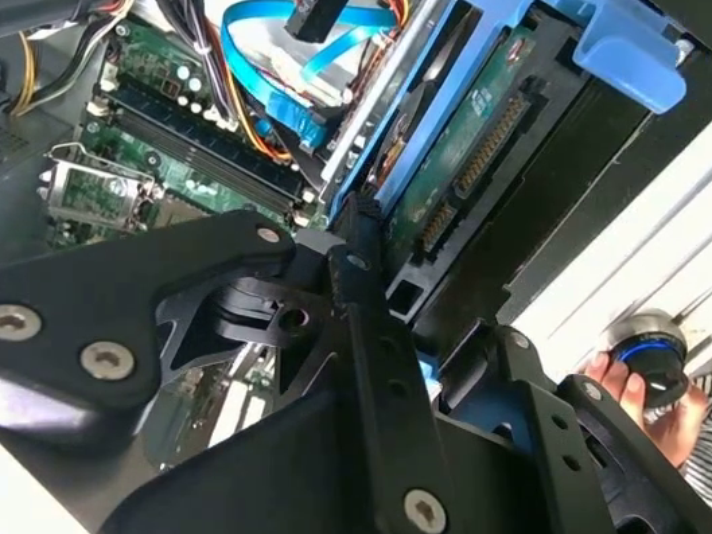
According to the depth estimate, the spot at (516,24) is 11.7 cm from the camera.
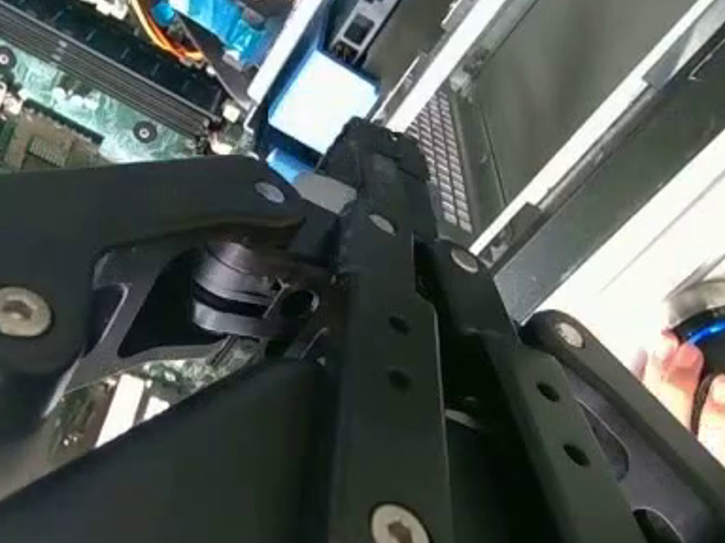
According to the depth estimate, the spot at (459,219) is 26.7 cm from the camera.
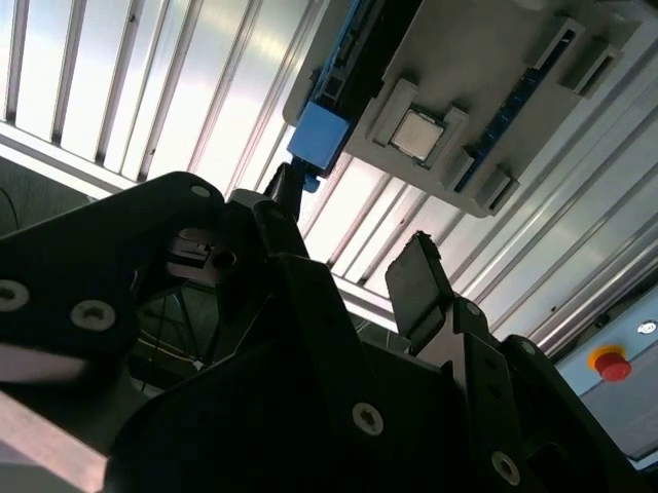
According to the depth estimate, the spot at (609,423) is 48.0 cm from the camera.
